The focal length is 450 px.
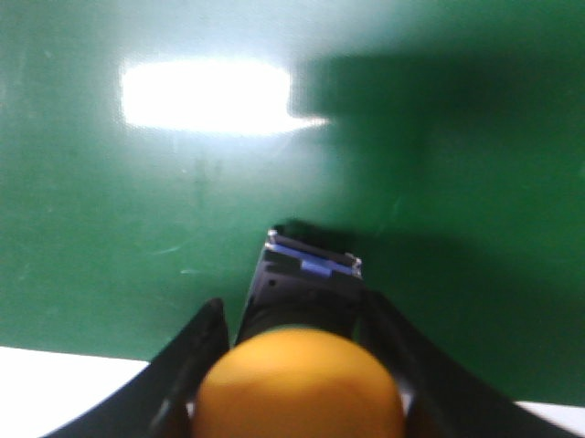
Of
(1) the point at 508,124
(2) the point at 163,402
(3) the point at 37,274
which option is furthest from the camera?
(3) the point at 37,274

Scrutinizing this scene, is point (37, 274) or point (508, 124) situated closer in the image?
point (508, 124)

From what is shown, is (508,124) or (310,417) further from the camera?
(508,124)

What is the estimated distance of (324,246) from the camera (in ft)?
0.47

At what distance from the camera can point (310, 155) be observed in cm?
13.9

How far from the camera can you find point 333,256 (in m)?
0.13

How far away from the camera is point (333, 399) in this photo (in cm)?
7.6

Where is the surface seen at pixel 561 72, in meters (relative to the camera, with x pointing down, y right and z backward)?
(-0.037, 0.074, -0.123)

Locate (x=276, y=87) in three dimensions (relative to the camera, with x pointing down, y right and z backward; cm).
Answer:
(-3.6, -0.4, -13.5)

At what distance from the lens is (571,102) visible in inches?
4.91

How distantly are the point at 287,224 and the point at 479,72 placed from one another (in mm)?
71

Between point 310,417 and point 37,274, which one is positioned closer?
point 310,417

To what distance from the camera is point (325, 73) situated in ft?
0.43

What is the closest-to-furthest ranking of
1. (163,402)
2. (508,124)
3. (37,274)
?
(163,402) → (508,124) → (37,274)

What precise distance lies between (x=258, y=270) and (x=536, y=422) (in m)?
0.07

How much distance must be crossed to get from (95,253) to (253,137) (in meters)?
0.07

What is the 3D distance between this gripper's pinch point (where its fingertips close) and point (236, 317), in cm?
4.4

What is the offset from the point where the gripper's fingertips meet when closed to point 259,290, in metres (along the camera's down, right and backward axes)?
(-0.011, -0.011, 0.004)

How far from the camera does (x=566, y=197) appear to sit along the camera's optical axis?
0.13 m

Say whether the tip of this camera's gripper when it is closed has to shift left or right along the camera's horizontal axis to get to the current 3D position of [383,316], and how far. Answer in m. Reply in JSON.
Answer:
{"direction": "right", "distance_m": 0.017}

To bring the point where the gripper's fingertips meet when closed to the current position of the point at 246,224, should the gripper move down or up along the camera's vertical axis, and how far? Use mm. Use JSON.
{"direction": "up", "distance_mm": 27}

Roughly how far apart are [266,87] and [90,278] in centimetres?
9.3

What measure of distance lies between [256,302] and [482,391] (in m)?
0.06

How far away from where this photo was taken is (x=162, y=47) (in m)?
0.14

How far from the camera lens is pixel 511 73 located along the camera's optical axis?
0.12 m

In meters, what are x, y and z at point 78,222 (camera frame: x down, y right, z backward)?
(0.005, -0.074, -0.158)

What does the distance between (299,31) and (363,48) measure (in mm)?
19
